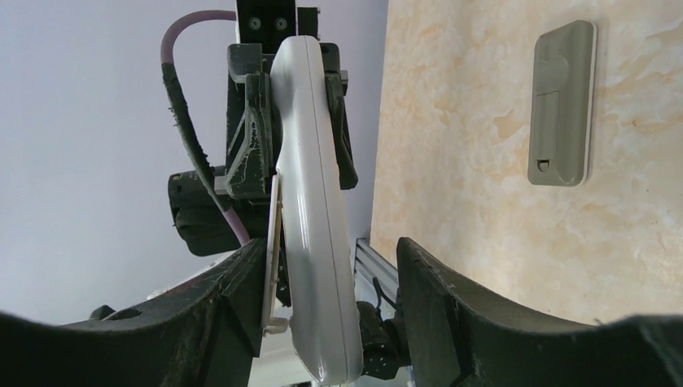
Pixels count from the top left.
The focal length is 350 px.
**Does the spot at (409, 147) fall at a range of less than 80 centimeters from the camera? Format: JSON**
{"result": true}

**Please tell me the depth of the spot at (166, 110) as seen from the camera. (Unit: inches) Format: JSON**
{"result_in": 23.7}

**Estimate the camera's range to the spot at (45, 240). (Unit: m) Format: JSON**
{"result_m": 0.578}

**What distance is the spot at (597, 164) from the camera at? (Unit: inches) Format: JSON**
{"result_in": 10.9}

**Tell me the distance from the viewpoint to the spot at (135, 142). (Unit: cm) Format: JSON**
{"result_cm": 59.6}

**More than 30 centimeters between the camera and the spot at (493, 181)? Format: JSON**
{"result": true}

